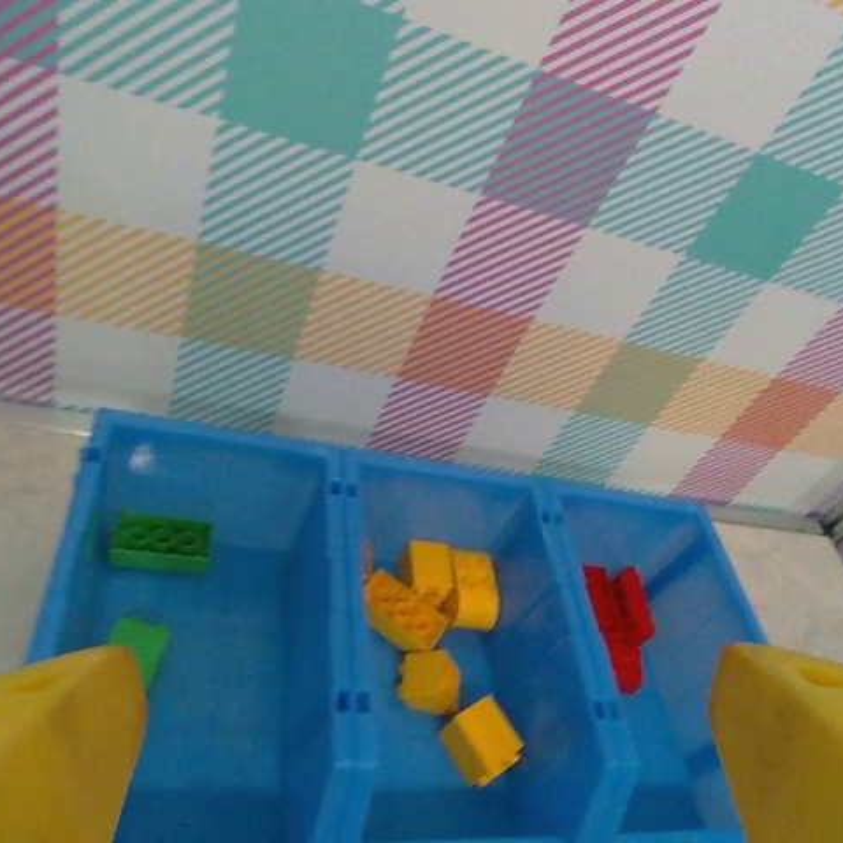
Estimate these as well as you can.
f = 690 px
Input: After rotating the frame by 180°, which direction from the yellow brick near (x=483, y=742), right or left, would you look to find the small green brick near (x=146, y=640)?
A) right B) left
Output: A
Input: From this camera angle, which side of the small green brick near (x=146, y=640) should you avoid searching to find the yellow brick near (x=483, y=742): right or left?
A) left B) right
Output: A
